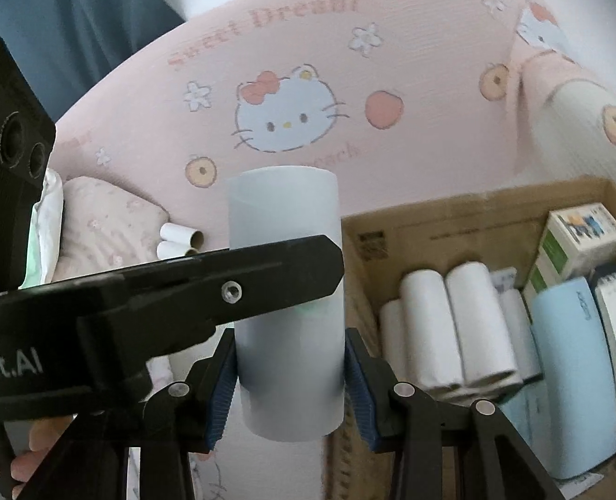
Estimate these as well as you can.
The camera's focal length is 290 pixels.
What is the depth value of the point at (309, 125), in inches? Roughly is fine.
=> ~18 inches
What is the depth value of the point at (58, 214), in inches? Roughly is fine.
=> ~17 inches
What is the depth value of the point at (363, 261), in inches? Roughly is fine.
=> ~9 inches
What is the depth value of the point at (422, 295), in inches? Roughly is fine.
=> ~8 inches
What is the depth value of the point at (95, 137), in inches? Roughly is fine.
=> ~19 inches
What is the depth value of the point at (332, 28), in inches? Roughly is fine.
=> ~14 inches
